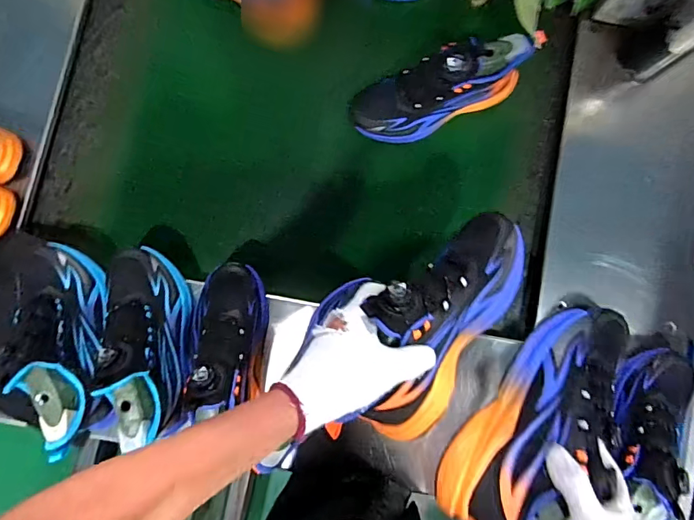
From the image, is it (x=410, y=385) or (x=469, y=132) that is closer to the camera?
(x=410, y=385)

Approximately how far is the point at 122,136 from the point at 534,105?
650mm

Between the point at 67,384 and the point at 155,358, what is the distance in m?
0.10

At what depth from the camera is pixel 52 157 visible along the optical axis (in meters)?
0.70

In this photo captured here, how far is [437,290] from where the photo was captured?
43.3 cm

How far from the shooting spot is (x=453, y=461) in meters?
0.44

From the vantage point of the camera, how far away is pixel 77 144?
2.339 ft

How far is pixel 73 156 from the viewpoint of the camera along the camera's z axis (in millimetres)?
716

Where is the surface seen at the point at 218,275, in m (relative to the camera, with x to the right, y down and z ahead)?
(-0.170, 0.017, 0.613)

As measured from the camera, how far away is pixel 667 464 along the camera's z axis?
0.52 metres

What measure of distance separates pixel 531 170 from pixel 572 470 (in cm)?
43.7

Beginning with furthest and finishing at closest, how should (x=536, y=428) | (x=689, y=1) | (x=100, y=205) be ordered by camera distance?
(x=100, y=205) → (x=689, y=1) → (x=536, y=428)

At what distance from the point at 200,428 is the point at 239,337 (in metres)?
0.23

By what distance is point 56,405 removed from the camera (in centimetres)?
55.8

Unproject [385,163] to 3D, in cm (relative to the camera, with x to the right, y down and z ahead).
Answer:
(6.3, -15.5, 67.0)

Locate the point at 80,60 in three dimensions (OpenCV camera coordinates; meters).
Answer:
(-0.414, -0.315, 0.698)

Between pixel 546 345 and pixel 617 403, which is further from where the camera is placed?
pixel 617 403

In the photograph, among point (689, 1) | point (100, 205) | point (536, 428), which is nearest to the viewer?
point (536, 428)

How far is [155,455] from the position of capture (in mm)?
344

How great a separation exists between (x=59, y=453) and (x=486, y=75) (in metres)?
0.71

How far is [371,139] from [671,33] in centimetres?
44.3

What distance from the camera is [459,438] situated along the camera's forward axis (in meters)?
0.45

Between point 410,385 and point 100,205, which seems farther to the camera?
point 100,205
